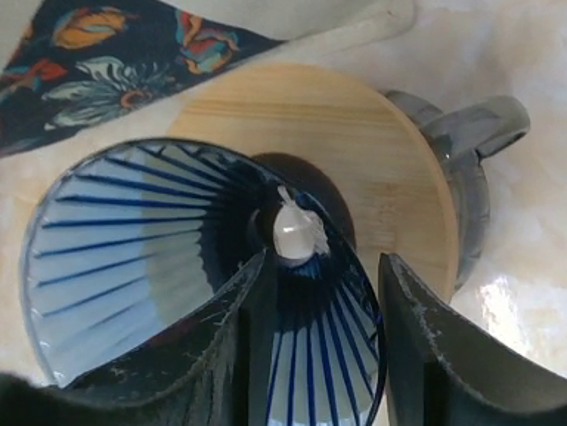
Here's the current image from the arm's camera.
<question>Along the viewing direction, how far away is the point at (12, 198)?</question>
<answer>17.1 in</answer>
<question>From this vantage point, how far off is the point at (439, 27)?</question>
<answer>10.5 in</answer>
<question>Where along the depth axis is the point at (459, 6), counting from the camera?</question>
<answer>10.2 in</answer>
<question>Find the depth of the point at (253, 108).</question>
<answer>7.8 in</answer>
<question>Give the depth of the point at (65, 305) relative to the camera.</question>
<answer>6.2 in</answer>
<question>Are the camera and the point at (148, 345) separated by more than 7 in? (Y/N)</question>
<answer>N</answer>
<question>Q: distance between the point at (65, 305) and the point at (12, 198)?</question>
<answer>12.2 in</answer>
